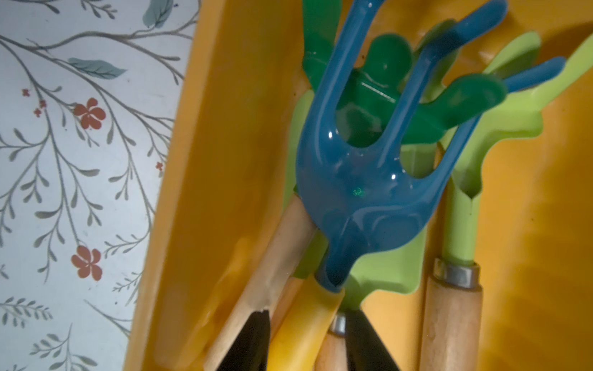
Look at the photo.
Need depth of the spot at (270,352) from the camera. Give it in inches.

3.9

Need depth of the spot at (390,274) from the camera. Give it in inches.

4.5

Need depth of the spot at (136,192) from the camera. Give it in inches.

5.2

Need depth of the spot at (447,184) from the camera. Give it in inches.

4.5

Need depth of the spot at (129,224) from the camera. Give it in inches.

5.3

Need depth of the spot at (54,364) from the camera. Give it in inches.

5.7

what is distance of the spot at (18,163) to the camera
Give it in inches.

5.3

